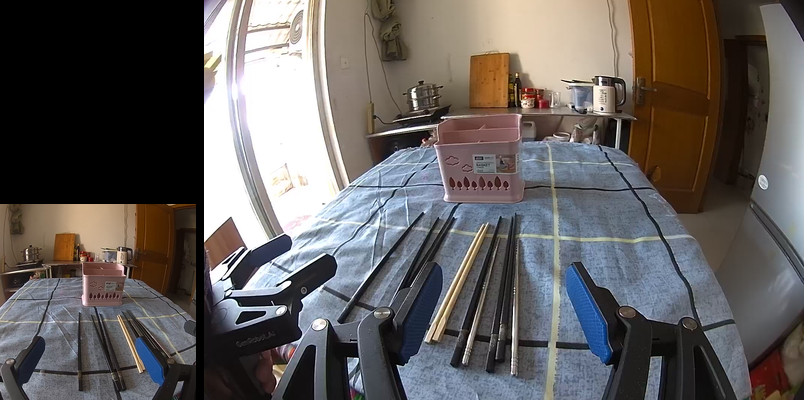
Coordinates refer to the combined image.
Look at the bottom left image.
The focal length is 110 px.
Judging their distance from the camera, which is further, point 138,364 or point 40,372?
point 138,364

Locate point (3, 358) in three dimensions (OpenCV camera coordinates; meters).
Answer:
(-0.198, 0.120, 0.155)

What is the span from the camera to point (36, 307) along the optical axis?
35.5 cm

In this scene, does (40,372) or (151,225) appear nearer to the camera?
(40,372)

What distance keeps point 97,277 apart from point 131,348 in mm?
236

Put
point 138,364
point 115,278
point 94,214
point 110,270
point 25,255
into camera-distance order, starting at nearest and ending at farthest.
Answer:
1. point 138,364
2. point 115,278
3. point 110,270
4. point 25,255
5. point 94,214

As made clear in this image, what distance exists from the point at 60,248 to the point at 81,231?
0.424m

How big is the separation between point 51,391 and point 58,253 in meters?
1.752

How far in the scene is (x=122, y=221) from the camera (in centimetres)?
151.8

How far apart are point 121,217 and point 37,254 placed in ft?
4.795

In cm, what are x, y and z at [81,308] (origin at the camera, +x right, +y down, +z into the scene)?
(-5.3, 2.3, 36.8)

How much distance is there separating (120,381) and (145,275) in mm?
1726

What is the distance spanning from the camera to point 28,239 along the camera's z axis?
137.0 cm

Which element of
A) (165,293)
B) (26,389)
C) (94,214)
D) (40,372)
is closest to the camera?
(26,389)

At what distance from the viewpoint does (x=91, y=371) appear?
17.6 centimetres

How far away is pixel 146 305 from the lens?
420 millimetres

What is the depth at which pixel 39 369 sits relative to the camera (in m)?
0.159

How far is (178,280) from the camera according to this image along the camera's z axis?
2772 mm

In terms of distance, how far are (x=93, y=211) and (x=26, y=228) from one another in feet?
3.633

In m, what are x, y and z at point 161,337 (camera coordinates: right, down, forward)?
(0.173, 0.094, 0.262)

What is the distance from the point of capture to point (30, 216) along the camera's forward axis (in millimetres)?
1192

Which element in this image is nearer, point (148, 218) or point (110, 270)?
point (110, 270)

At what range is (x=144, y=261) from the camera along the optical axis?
60.00 inches
